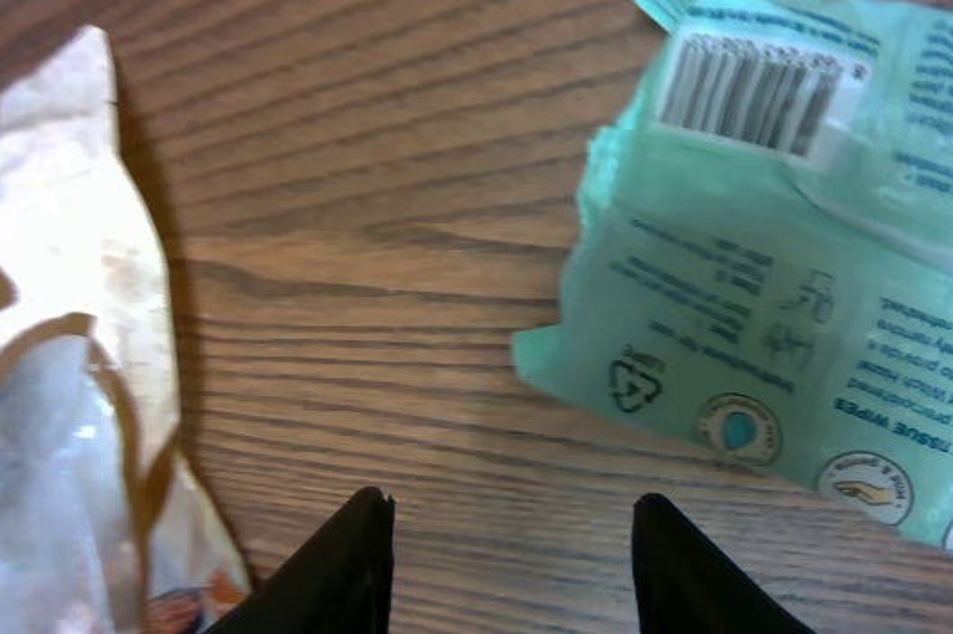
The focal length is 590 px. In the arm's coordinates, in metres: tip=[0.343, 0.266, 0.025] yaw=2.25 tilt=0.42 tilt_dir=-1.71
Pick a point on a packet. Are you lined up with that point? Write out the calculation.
Packet: pixel (90, 532)
Where the gripper would land: (573, 449)
Error right in the image: about -0.114 m
Error up in the image: about -0.026 m
Image right, in the arm's axes = (cos(yaw), sin(yaw)) = (cos(2.25), sin(2.25)) = (-0.628, 0.778)
Image up, in the arm's axes = (-sin(yaw), cos(yaw)) = (-0.778, -0.628)
Move = error right * image right + error up * image up = -0.114 * (-0.628, 0.778) + (-0.026) * (-0.778, -0.628) = (0.092, -0.072) m
New position = tip + move = (0.343, 0.266) + (0.092, -0.072) = (0.435, 0.194) m
Distance to move = sqrt(0.092^2 + (-0.072)^2) = 0.117 m
Lined up (within 0.02 m)? 0.117 >= 0.02, so no
